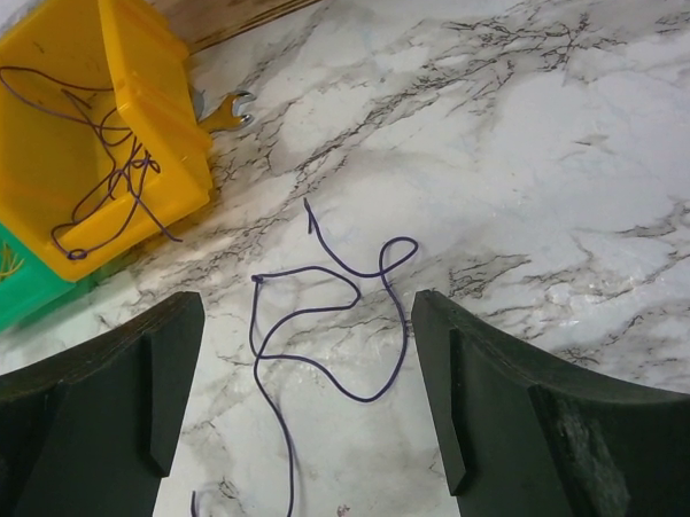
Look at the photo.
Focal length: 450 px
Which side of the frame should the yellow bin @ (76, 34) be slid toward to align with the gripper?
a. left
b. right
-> b
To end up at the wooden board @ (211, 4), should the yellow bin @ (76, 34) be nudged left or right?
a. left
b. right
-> b
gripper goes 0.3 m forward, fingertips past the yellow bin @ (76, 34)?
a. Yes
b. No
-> a
